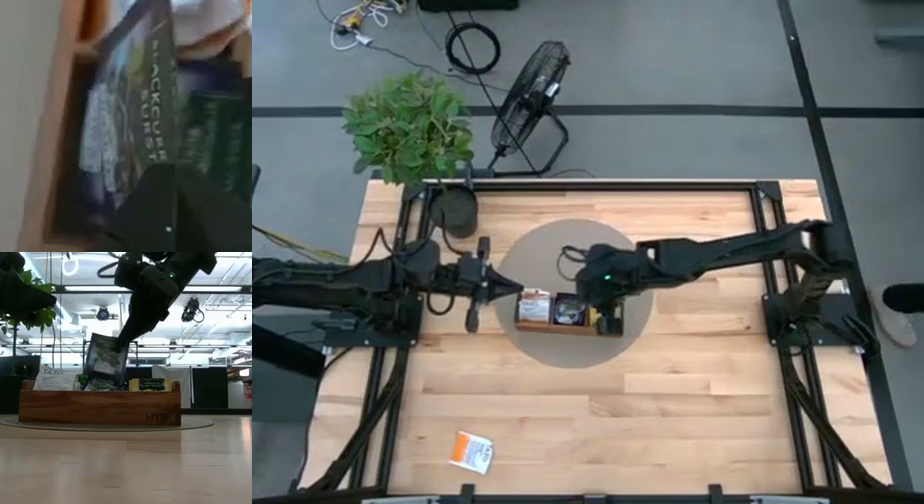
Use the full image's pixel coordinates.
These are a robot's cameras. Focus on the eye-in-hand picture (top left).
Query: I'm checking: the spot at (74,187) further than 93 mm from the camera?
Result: Yes.
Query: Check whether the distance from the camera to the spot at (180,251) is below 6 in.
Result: Yes.
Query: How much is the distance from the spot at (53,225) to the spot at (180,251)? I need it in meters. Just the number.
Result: 0.113
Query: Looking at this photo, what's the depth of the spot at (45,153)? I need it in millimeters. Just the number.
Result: 195
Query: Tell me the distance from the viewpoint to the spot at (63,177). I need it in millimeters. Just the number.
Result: 198
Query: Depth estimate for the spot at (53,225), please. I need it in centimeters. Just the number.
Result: 19.2
